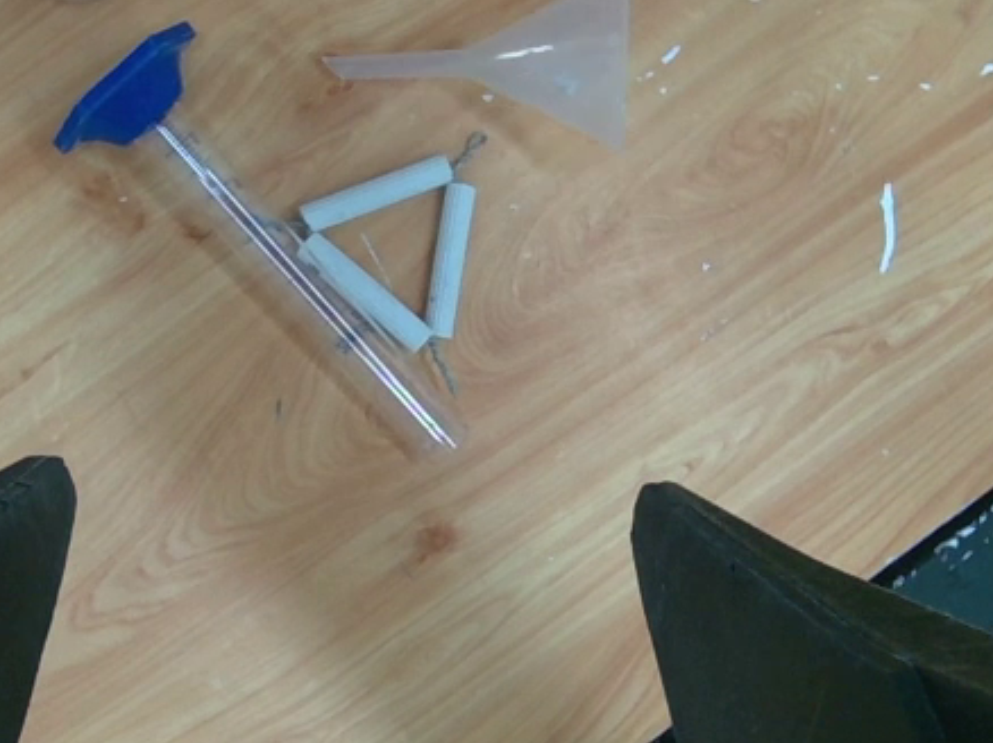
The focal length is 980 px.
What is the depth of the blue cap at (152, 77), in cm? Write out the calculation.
Actual size ≈ 4.9 cm
Edge pixels: (89, 141), (196, 34)
Apparent size = √((196 - 89)² + (141 - 34)²) = 151 px
Depth = focal length × actual size / apparent size = 980 × 4.9 / 151 = 31.8 cm
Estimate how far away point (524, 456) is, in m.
0.362
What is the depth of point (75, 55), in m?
0.338
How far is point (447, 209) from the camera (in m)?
0.346
